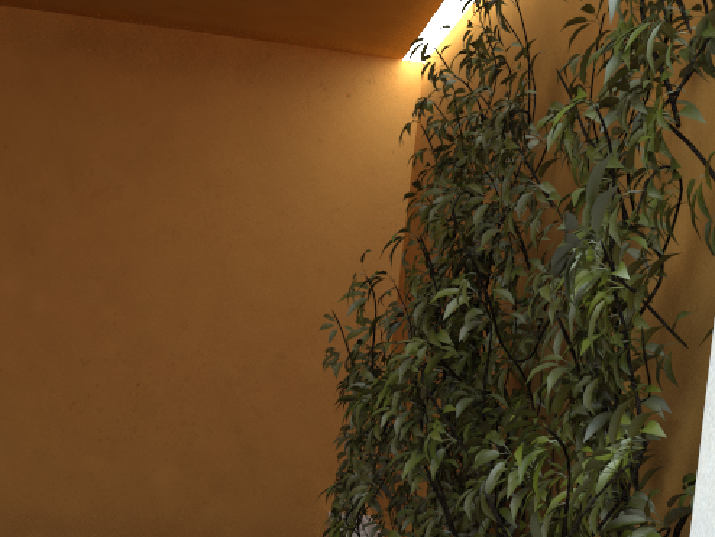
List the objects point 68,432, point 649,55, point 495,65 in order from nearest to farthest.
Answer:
point 649,55 → point 495,65 → point 68,432

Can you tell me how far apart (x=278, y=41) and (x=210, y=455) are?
7.72 feet

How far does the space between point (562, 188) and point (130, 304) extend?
3.95m

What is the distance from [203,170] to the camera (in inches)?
284

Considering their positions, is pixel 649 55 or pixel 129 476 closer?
pixel 649 55

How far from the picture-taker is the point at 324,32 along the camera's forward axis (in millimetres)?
6837

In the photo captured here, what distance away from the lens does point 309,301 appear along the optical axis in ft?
23.8

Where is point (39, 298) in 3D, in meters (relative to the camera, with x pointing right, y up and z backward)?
(-1.76, -0.17, -7.12)

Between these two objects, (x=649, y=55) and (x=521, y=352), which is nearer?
(x=649, y=55)

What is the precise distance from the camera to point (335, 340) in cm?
727

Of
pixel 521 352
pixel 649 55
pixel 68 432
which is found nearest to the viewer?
pixel 649 55

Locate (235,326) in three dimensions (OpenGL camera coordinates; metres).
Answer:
(-0.69, -0.33, -7.22)

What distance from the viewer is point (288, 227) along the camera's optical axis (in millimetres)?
7256

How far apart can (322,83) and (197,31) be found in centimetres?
75

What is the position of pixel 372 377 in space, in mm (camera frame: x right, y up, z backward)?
(43, -307, -3626)

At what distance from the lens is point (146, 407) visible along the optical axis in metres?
7.17

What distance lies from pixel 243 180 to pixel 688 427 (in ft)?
16.4

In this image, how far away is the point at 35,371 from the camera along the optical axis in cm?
712

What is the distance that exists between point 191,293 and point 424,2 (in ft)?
7.38

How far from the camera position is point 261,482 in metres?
7.22

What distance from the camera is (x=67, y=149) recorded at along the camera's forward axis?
715 cm

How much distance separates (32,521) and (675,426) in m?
5.28

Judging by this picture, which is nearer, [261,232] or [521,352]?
[521,352]
